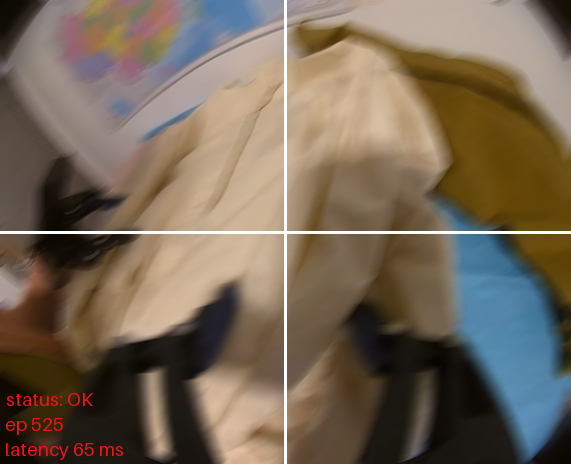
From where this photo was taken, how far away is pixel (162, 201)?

0.295 m.

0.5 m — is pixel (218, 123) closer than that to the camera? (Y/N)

Y.

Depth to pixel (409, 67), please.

0.166 m.

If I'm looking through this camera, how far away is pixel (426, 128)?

0.130 m.

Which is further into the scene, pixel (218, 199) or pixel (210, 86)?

Pixel (210, 86).

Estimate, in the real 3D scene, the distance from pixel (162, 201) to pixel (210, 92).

0.336 m.

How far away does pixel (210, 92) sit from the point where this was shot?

0.439 m.

